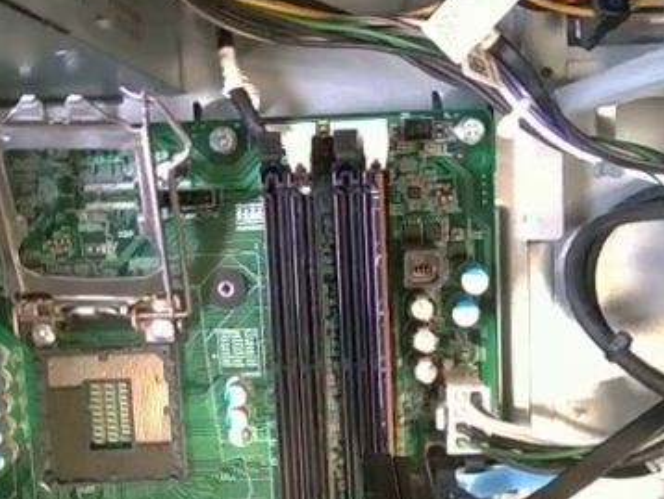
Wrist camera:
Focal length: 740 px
Operator: What's the distance to point <399, 115> from the camera position in centimeters? Number only.
Robot: 21.4
Operator: What's the distance to point <585, 347> from the camera position in centimeters? Number only.
Robot: 23.3
Operator: What's the distance to point <455, 8> from the camera position in centimeters? Number only.
Robot: 18.2
Operator: What's the distance to point <592, 329> from the camera position in centimeters? Number only.
Robot: 21.5
Operator: What's the distance to point <147, 360> from the camera position in centimeters? Number only.
Robot: 22.1
